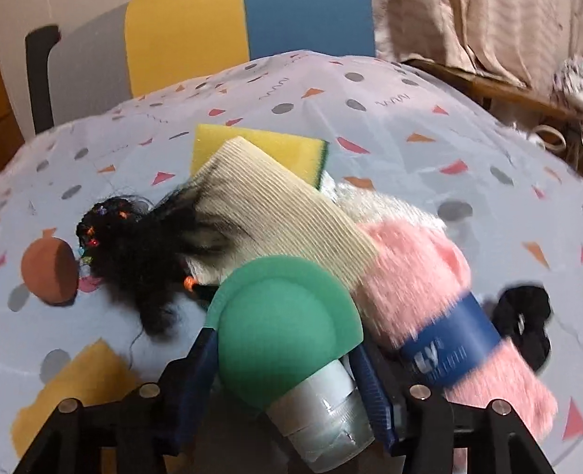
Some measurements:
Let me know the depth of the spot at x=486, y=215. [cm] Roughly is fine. 21cm.
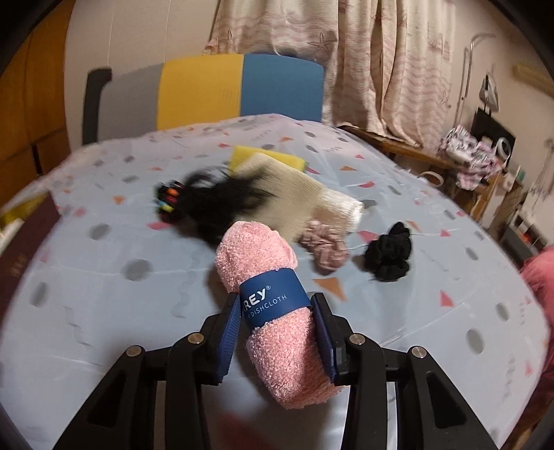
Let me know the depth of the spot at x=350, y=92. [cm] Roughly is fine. 85cm.
